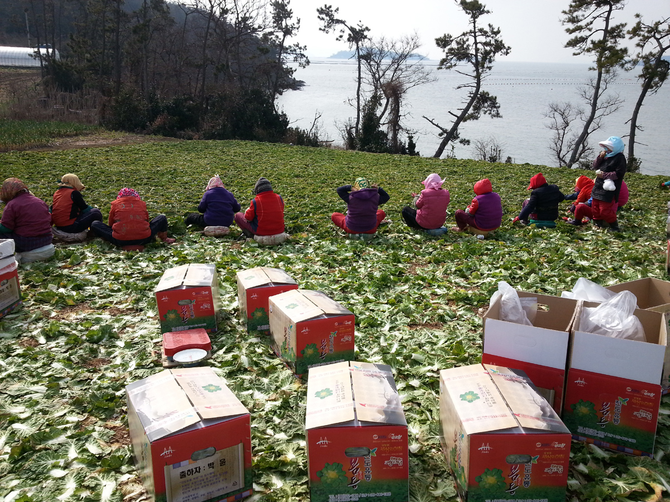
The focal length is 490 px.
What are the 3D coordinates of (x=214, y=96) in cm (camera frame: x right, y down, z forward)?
(-824, -1052, 3319)

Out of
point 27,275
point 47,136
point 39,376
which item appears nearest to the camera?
point 39,376

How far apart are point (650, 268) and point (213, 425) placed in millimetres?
6466

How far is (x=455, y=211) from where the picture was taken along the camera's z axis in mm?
9125

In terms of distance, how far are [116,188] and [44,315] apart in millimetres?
7941

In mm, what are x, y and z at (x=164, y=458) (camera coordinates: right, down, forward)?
(-883, 1078, 2529)

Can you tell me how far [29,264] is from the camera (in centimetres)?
680

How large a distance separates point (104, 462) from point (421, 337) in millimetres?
2867

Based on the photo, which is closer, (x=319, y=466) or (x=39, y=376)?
(x=319, y=466)

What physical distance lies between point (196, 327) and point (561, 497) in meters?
3.37

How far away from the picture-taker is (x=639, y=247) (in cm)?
789

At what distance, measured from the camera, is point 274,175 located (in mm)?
15312

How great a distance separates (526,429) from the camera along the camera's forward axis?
2.60 meters

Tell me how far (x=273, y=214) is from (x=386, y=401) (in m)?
5.50

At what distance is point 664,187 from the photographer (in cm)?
1358

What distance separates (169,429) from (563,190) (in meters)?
13.6

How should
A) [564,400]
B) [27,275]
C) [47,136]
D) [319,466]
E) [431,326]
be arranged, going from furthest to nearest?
[47,136] → [27,275] → [431,326] → [564,400] → [319,466]

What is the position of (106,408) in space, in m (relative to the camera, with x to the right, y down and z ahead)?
(-1.69, 1.17, 3.60)

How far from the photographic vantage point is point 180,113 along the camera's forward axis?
3028 cm

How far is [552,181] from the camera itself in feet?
49.9

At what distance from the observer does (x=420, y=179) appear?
1540cm

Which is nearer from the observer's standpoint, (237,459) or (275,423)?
(237,459)

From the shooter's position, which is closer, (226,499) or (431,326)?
(226,499)
